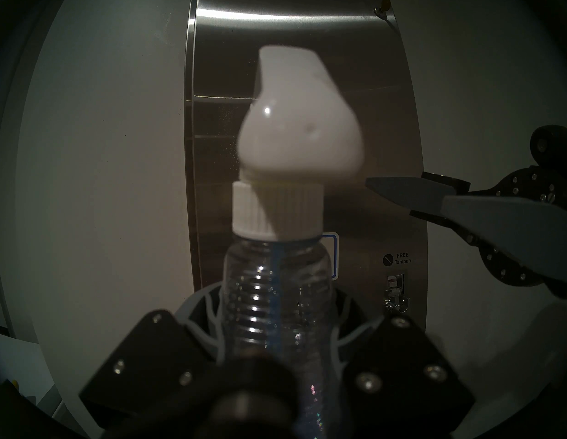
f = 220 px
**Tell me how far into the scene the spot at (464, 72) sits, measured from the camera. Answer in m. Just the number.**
0.387

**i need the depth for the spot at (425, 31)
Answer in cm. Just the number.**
36.5

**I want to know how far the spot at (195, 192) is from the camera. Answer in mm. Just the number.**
239

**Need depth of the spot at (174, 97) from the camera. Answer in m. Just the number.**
0.256

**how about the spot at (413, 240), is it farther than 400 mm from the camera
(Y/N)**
N

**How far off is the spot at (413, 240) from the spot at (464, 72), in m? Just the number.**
0.416

